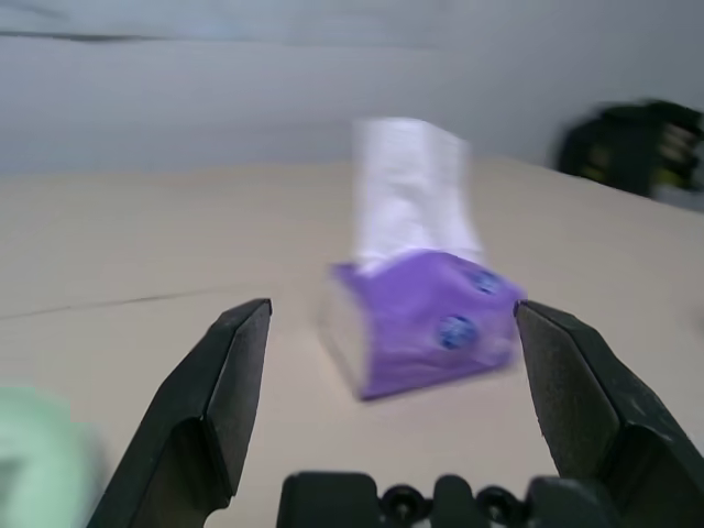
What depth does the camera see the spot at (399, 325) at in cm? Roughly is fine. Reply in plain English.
26 cm from the camera.
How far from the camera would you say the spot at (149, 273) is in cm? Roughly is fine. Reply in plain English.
Somewhere near 46 cm.
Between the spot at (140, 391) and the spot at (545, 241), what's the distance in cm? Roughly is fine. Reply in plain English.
Approximately 48 cm.
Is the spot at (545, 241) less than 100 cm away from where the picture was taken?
Yes
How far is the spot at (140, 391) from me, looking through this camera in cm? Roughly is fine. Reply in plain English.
About 29 cm.
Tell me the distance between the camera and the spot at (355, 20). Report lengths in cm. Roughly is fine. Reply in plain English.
Roughly 113 cm from the viewpoint.
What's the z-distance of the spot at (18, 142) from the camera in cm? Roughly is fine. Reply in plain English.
About 103 cm.
